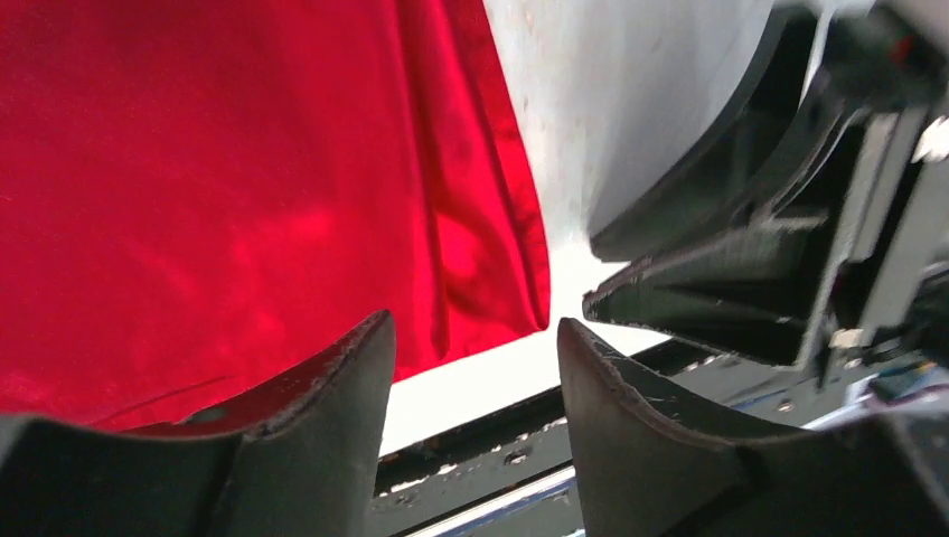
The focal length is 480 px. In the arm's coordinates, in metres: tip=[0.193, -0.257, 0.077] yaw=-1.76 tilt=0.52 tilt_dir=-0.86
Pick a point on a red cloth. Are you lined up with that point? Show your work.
Red cloth: pixel (265, 176)
Spot straight below the gripper: (420, 244)
Gap right in the picture ≈ -0.055 m
Gap up in the picture ≈ 0.035 m
Picture right, in the arm's axes = (cos(yaw), sin(yaw)) = (cos(-1.76), sin(-1.76)) = (-0.188, -0.982)
Picture up, in the arm's axes = (-sin(yaw), cos(yaw)) = (0.982, -0.188)
Move = gap right × picture right + gap up × picture up = -0.055 × (-0.188, -0.982) + 0.035 × (0.982, -0.188) = (0.045, 0.047) m
New position = tip + move = (0.193, -0.257) + (0.045, 0.047) = (0.238, -0.210) m
Distance to move = √(0.045² + 0.047²) = 0.065 m
Lined up (within 0.02 m)? 0.065 ≥ 0.02, so no
